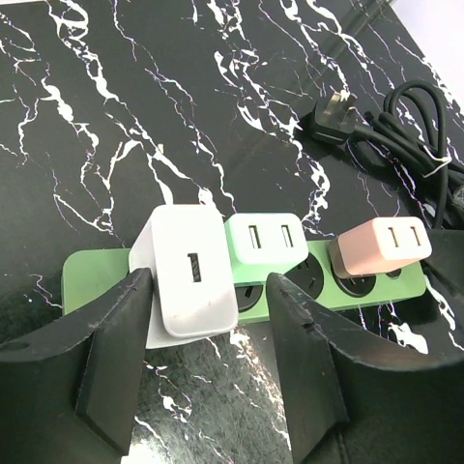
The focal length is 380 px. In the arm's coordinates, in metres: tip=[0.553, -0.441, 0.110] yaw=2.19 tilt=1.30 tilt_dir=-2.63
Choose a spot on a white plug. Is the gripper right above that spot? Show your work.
White plug: at (181, 244)
Going straight down, the gripper lands at: (211, 284)
Gap right in the image: about -0.017 m
Gap up in the image: about 0.011 m
Image right, in the arm's axes = (cos(yaw), sin(yaw)) = (cos(2.19), sin(2.19)) = (-0.580, 0.814)
Image up, in the arm's axes = (-sin(yaw), cos(yaw)) = (-0.814, -0.580)
Move = gap right * image right + gap up * image up = -0.017 * (-0.580, 0.814) + 0.011 * (-0.814, -0.580) = (0.001, -0.020) m
Goal = tip + move = (0.553, -0.441) + (0.001, -0.020) = (0.554, -0.461) m
Length of the move = sqrt(0.001^2 + (-0.020)^2) = 0.02002 m
Lined up (within 0.02 m)? 0.02002 >= 0.02, so no
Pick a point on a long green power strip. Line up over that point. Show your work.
Long green power strip: at (93, 271)
Going straight down, the gripper lands at: (211, 284)
Gap right in the image: about -0.042 m
Gap up in the image: about 0.017 m
Image right, in the arm's axes = (cos(yaw), sin(yaw)) = (cos(2.19), sin(2.19)) = (-0.580, 0.814)
Image up, in the arm's axes = (-sin(yaw), cos(yaw)) = (-0.814, -0.580)
Move = gap right * image right + gap up * image up = -0.042 * (-0.580, 0.814) + 0.017 * (-0.814, -0.580) = (0.011, -0.044) m
Goal = tip + move = (0.553, -0.441) + (0.011, -0.044) = (0.564, -0.485) m
Length of the move = sqrt(0.011^2 + (-0.044)^2) = 0.045 m
Lined up before moving (within 0.02 m)? 0.045 >= 0.02, so no
